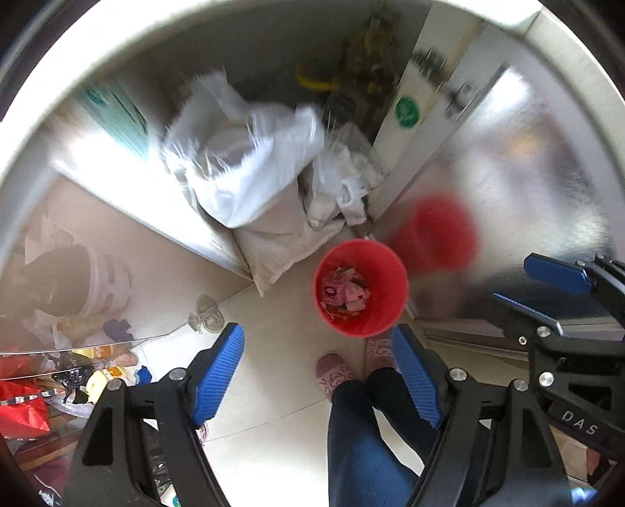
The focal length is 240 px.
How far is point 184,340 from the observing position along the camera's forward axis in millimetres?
660

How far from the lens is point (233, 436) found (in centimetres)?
61.7

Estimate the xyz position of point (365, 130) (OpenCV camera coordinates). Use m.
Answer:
(0.096, -0.255, 0.406)

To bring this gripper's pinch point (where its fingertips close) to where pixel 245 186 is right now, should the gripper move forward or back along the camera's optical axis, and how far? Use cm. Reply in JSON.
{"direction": "forward", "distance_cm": 14.2}

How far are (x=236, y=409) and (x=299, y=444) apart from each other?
24.2 centimetres

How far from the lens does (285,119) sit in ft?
0.74

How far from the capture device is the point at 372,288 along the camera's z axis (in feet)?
2.22

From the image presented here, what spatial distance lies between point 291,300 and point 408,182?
48.2 centimetres

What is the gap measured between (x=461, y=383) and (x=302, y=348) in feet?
2.22

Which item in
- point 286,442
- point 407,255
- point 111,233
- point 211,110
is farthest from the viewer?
point 286,442

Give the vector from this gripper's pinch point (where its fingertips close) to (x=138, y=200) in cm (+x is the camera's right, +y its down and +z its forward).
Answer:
(-14.2, -8.3, 1.7)

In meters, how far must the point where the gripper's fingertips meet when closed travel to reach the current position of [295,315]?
0.59

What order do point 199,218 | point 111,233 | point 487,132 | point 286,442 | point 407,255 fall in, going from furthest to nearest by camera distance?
point 286,442, point 407,255, point 199,218, point 487,132, point 111,233

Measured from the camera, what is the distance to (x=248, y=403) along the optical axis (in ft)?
2.12

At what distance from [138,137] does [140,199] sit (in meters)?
0.08

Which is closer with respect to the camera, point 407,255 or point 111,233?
point 111,233

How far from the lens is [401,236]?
517 mm

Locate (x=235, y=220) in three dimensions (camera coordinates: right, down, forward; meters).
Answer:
(-0.121, -0.061, 0.340)

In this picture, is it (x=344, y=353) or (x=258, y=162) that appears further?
(x=344, y=353)

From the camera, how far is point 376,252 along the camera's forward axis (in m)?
0.55

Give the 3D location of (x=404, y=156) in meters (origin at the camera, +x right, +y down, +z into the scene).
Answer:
(0.145, -0.173, 0.346)

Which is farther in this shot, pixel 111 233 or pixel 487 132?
pixel 487 132

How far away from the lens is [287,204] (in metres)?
0.47

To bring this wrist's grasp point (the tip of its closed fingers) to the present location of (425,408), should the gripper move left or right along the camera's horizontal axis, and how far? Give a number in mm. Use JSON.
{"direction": "right", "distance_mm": 39}

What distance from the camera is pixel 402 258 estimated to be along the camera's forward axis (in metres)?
0.57

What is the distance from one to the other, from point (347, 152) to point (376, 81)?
149mm

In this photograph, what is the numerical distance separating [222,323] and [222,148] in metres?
0.59
